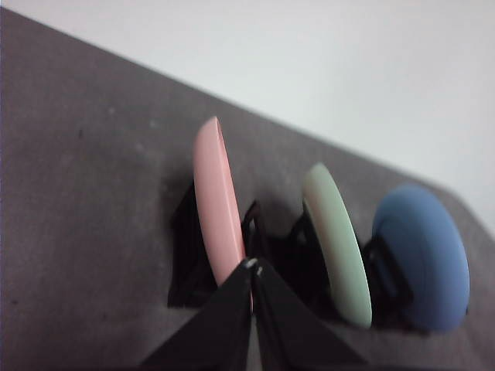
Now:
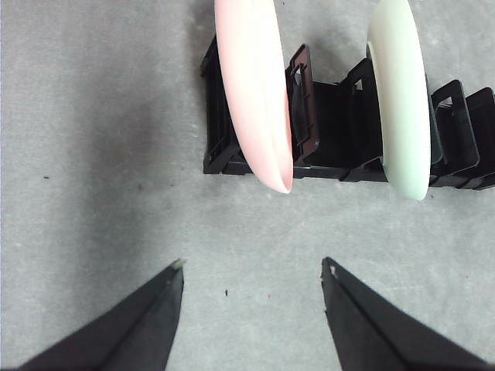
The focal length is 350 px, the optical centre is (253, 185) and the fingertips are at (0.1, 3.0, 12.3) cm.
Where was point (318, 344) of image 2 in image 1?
out of view
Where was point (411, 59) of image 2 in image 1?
[337, 206]
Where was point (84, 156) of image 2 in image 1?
[55, 285]
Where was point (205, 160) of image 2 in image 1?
[170, 293]
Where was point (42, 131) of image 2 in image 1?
[21, 261]
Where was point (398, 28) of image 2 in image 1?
[323, 183]
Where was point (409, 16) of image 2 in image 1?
[329, 177]
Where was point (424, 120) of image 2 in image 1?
[357, 255]
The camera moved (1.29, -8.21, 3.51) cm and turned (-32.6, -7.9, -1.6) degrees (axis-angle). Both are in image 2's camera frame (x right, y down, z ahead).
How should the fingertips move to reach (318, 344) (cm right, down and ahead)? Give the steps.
Match in image 1: out of view, so can't triangulate
Estimated depth ≈ 34.2 cm
Right of the camera = (x - centre x) · depth / focal length = (318 - 253) · 34.2 / 350 = 6.4 cm
Down from the camera = (y - centre y) · depth / focal length = (344 - 185) · 34.2 / 350 = 15.5 cm
Offset = (right, down, depth) - fingertips = (6.4, 15.5, 34.2) - (0.1, 3.0, 12.3) = (6.3, 12.5, 21.9) cm
Is that point where the fingertips would close? no
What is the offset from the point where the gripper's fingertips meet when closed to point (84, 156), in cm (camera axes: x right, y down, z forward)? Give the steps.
Match in image 1: (55, 285)
Lens distortion: small
Corrected for the turn = (55, 285) rotated by (32.6, 7.9, 1.6) degrees = (114, 75)
Parallax in y = 75 - 156 = -81 px
Pixels from centre = 75 - 185 = -110 px
Depth = (focal length · move down - pixels from centre · move ahead) / parallax = (350 · (-8.21) - (-110) · 3.51) / (-81) = (-2873.5 - (-386.1)) / (-81) = -2487.4 / (-81) = 30.7 cm
Right of the camera ≈ -14.6 cm
Down from the camera ≈ -2.6 cm
Offset = (right, down, depth) - fingertips = (-14.6, -2.6, 30.7) - (0.1, 3.0, 12.3) = (-14.7, -5.6, 18.4) cm
Is that point where the fingertips would close? no
